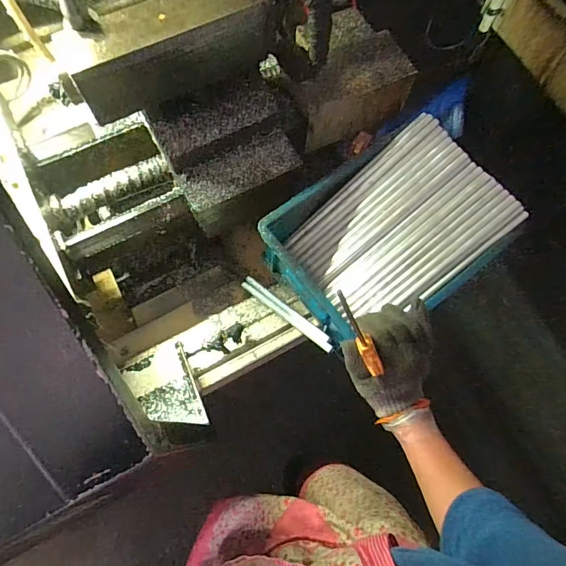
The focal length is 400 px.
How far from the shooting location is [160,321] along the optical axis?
2.683 ft

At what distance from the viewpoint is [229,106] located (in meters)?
0.62

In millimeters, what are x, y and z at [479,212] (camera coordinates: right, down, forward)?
(301, -108, 618)

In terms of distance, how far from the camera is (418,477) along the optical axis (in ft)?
1.62

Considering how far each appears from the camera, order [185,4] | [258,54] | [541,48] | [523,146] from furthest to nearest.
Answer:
[523,146] → [541,48] → [258,54] → [185,4]

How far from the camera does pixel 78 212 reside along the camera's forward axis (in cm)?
69.7

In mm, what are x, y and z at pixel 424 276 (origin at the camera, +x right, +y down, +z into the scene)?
(221, -10, 629)

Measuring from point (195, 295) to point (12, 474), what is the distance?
1.904 feet

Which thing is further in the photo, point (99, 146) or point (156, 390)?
point (99, 146)

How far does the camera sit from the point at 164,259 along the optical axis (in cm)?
80.9

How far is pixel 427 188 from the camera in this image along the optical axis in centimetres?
64.9

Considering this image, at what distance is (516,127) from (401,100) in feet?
2.01

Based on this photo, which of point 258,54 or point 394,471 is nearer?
point 258,54

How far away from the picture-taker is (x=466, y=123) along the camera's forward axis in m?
1.34

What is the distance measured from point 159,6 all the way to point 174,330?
0.54 m

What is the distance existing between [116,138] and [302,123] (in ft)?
1.12

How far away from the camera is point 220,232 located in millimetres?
811

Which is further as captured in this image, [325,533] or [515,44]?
[515,44]

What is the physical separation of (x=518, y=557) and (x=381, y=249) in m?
0.43

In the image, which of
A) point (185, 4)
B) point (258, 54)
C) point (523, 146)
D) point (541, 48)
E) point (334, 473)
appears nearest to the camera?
point (185, 4)

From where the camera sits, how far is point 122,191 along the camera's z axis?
2.358ft

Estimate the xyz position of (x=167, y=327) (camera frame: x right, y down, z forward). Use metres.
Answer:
(-0.233, 0.091, 0.816)

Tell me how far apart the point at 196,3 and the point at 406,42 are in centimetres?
107.6
